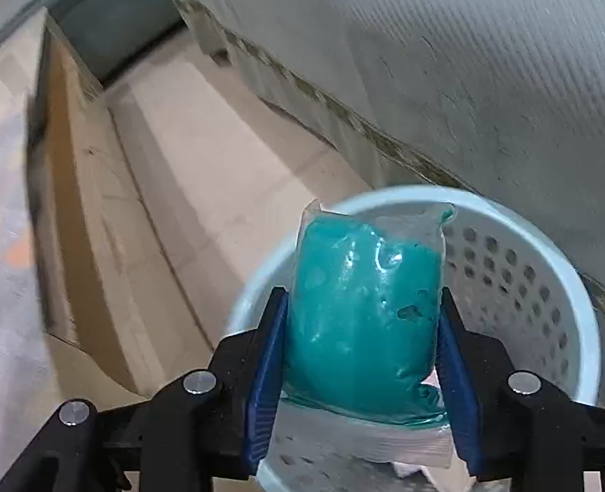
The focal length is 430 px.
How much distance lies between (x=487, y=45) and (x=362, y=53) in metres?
0.15

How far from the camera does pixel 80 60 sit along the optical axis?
1.11m

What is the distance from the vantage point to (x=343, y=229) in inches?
4.32

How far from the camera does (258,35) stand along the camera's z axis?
56.6 centimetres

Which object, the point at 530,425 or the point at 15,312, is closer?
the point at 530,425

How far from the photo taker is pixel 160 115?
1.04 metres

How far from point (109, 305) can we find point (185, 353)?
10.0 centimetres

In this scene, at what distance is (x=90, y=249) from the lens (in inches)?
16.94

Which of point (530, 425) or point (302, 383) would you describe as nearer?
point (530, 425)

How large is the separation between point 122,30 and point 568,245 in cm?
135.5

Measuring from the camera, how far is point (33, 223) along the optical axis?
288 mm

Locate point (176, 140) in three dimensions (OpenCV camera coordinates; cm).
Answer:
(-30.0, -23.7, 95.5)

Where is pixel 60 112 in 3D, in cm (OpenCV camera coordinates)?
(-40.8, -20.3, 60.3)

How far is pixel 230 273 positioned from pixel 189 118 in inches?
18.37

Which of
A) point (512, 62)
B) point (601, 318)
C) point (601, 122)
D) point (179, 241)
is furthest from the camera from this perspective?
point (179, 241)

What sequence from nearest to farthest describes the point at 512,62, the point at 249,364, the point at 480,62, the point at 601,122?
the point at 249,364
the point at 601,122
the point at 512,62
the point at 480,62

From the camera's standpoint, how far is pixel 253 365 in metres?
0.09

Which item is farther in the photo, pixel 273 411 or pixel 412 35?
pixel 412 35

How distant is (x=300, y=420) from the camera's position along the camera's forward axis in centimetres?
10.8

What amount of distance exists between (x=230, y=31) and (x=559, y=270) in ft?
2.15

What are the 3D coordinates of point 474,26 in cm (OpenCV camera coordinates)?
(9.9, -12.8, 21.3)

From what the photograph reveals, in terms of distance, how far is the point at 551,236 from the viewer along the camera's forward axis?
29.3cm

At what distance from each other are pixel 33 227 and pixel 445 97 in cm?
32.7
